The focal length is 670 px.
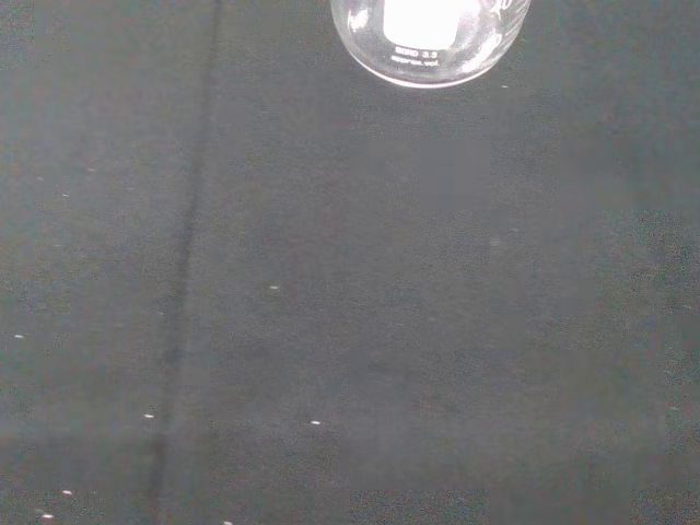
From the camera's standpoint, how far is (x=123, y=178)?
34.2 centimetres

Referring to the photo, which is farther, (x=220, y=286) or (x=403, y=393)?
(x=220, y=286)

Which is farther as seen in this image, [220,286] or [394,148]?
[394,148]

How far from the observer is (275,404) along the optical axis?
0.925 feet

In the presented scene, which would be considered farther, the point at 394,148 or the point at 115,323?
the point at 394,148

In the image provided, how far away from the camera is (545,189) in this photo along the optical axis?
34.2cm

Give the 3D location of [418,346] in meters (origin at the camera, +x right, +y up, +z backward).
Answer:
(0.029, -0.037, -0.296)

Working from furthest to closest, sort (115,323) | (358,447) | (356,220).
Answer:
(356,220)
(115,323)
(358,447)

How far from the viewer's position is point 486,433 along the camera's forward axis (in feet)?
0.906

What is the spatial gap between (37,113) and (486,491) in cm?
29.8

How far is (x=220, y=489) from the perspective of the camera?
10.37 inches

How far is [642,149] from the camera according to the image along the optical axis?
1.171 feet

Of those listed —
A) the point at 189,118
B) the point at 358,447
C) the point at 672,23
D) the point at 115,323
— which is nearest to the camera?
the point at 358,447

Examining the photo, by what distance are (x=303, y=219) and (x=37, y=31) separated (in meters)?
0.210

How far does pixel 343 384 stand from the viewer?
0.940 feet

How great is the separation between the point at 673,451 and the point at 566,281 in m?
0.085

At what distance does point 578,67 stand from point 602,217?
105mm

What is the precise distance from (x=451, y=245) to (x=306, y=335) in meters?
0.084

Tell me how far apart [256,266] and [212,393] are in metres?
0.064

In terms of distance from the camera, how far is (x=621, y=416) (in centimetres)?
28.1

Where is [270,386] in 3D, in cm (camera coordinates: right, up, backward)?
(-3.5, -5.3, -28.6)

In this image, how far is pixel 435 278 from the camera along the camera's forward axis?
1.032ft

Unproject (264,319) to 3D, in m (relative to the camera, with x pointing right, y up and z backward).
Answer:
(-0.040, -0.026, -0.302)
